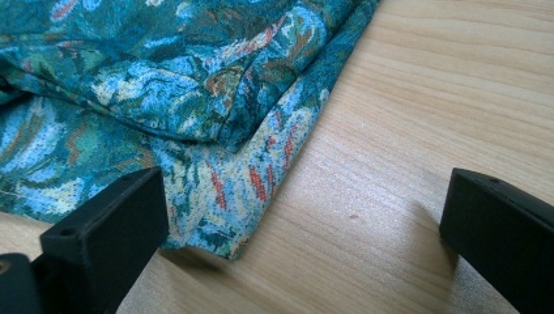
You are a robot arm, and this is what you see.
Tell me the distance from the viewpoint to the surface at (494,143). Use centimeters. 11.2 cm
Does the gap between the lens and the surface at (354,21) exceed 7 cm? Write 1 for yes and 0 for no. 1
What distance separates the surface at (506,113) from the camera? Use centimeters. 11.9 cm
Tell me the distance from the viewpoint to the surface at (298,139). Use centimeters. 10.8 cm
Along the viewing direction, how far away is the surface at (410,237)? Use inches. 3.8 in
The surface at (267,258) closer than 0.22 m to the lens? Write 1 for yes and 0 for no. 1
